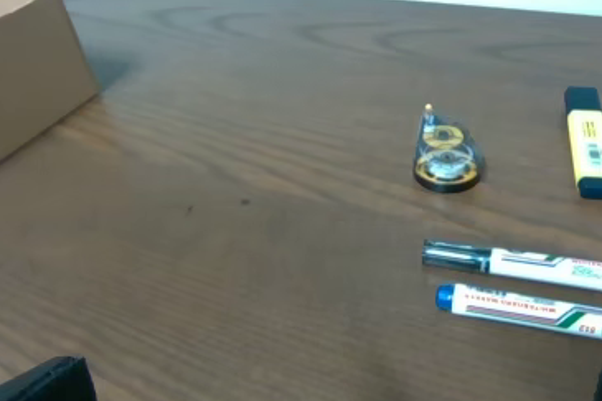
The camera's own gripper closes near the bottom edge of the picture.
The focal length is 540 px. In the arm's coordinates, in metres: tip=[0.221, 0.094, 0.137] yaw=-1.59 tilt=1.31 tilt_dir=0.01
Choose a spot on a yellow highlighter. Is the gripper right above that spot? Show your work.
Yellow highlighter: at (586, 126)
Spot straight below the gripper: below the image
Offset right in the image ≈ 0.162 m
Offset up in the image ≈ 0.274 m
Image right, in the arm's axes = (cos(yaw), sin(yaw)) = (cos(-1.59), sin(-1.59)) = (-0.019, -1.000)
Image up, in the arm's axes = (-sin(yaw), cos(yaw)) = (1.000, -0.019)
Move = offset right * image right + offset up * image up = 0.162 * (-0.019, -1.000) + 0.274 * (1.000, -0.019) = (0.271, -0.167) m
New position = tip + move = (0.221, 0.094) + (0.271, -0.167) = (0.492, -0.073) m
Distance to move = sqrt(0.271^2 + (-0.167)^2) = 0.318 m
Lined up (within 0.02 m)? 0.318 >= 0.02, so no
